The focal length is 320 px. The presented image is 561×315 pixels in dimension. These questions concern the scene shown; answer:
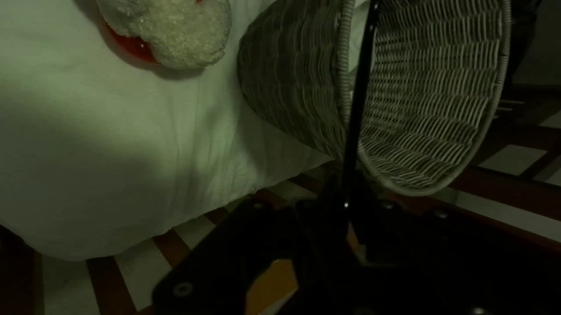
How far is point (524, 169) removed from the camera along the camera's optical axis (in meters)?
0.79

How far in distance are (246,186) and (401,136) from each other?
27.2 centimetres

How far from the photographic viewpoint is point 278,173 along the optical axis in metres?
0.61

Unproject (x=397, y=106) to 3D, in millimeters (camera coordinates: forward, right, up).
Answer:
(488, 174, 79)

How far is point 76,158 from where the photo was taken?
405 mm

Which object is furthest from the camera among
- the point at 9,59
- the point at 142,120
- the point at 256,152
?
the point at 256,152

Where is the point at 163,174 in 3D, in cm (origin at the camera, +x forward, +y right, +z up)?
(46.6, -17.3, -2.2)

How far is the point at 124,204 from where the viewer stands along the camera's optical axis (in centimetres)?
45.1

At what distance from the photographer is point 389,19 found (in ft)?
1.55

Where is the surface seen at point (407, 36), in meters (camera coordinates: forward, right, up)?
(0.463, 0.179, 0.176)

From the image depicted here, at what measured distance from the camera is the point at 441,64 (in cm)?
43.8

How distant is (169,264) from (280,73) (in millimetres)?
333

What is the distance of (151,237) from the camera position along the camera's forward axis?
21.05 inches

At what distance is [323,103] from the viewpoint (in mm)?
295

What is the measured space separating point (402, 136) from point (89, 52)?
1.372 feet

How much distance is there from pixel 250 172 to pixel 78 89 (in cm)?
27.7

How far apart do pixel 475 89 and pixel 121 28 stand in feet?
1.39

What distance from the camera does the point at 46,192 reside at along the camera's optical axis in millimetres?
399

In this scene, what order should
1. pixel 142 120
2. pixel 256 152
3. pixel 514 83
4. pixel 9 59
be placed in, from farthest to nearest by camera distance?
pixel 514 83 > pixel 256 152 > pixel 142 120 > pixel 9 59

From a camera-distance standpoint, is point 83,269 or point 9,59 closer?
point 9,59

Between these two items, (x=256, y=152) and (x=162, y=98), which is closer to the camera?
(x=162, y=98)

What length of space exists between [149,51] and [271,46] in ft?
0.48

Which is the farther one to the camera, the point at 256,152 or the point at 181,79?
the point at 256,152
